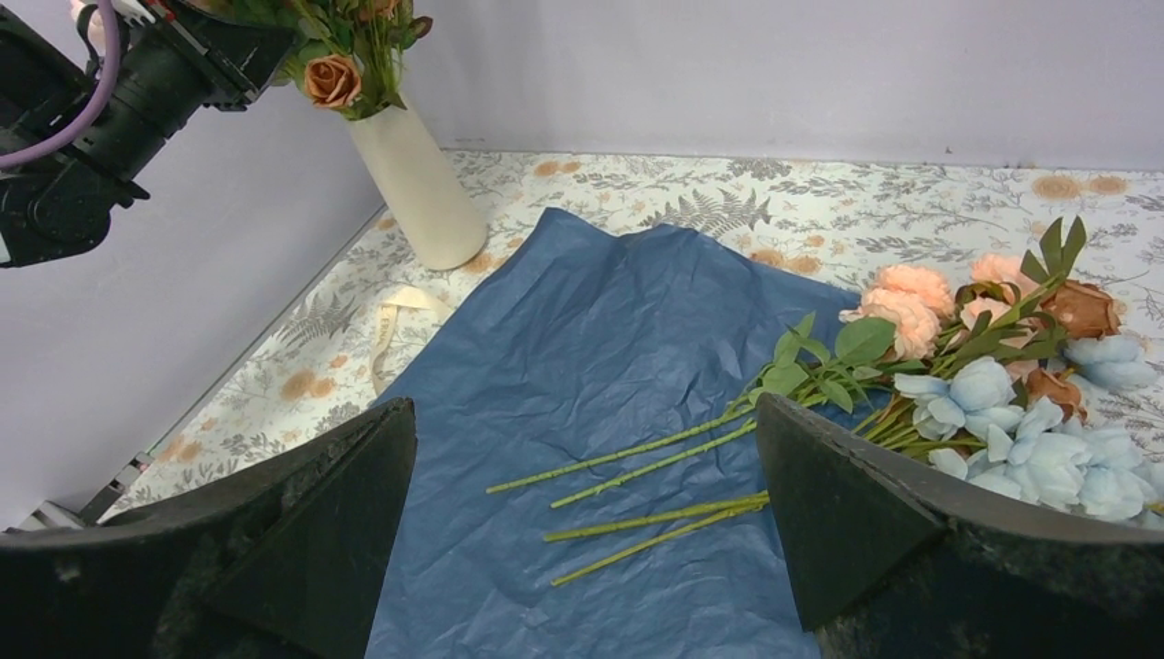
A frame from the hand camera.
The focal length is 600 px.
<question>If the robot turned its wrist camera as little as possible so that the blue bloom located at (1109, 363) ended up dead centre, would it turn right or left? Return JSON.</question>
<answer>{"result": "right"}</answer>
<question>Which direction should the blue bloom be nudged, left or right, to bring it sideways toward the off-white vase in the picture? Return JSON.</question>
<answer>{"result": "left"}</answer>
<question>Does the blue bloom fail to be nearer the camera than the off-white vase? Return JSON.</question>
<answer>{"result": "no"}</answer>
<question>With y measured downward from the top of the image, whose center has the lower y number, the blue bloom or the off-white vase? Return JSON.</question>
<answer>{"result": "the off-white vase"}</answer>
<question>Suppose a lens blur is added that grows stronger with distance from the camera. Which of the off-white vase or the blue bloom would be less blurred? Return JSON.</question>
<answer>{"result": "the blue bloom"}</answer>
